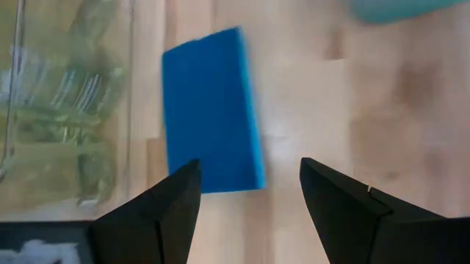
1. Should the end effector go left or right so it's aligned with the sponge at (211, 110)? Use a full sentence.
Measured against the claw, the sponge at (211, 110) lies left.
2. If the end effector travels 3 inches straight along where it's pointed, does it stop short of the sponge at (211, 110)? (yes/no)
no
